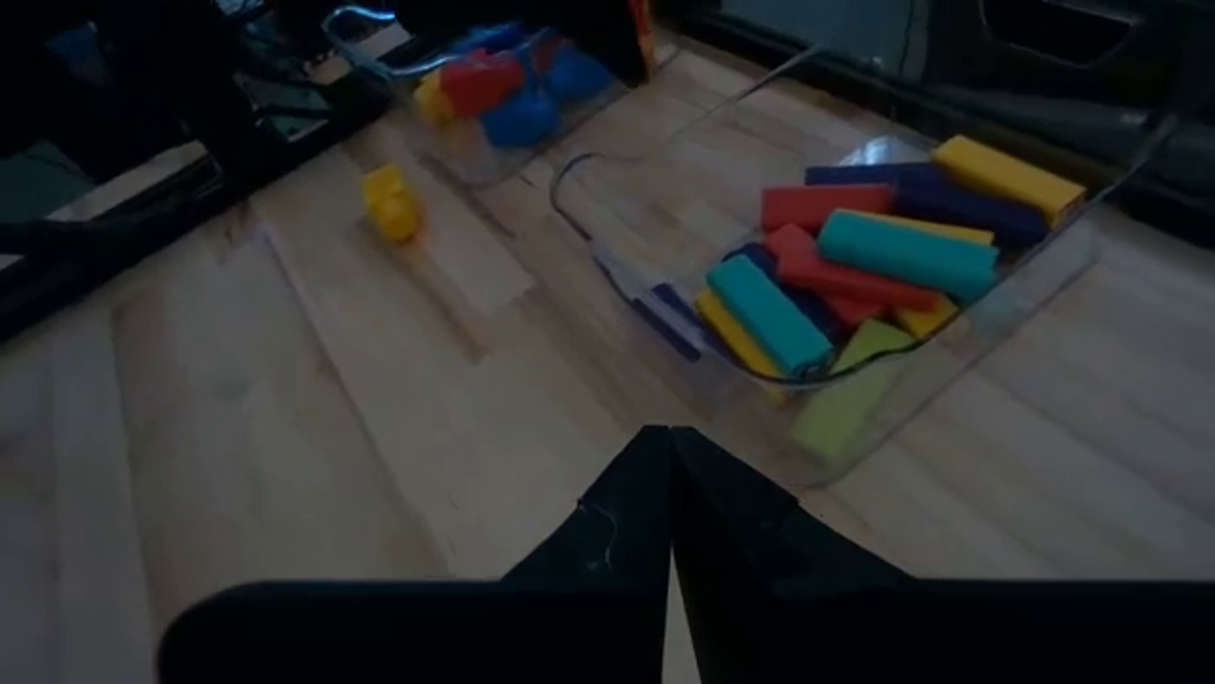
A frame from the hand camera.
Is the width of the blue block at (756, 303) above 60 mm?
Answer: Nope
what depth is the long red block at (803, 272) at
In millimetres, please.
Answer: Approximately 310 mm
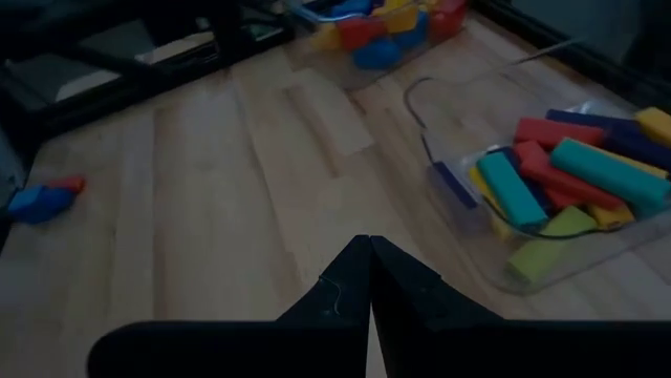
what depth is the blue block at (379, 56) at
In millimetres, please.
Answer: Approximately 469 mm
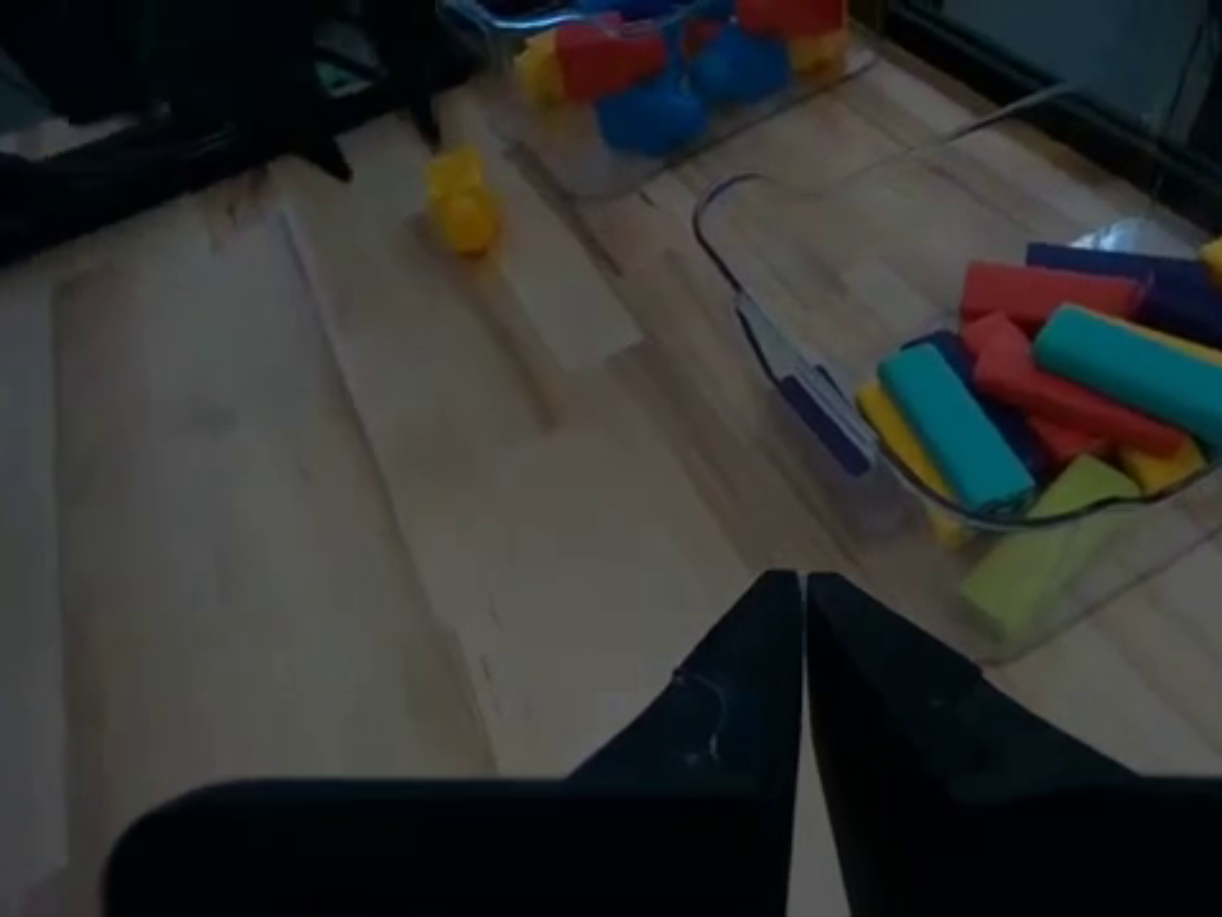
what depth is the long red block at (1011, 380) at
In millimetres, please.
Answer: Approximately 310 mm
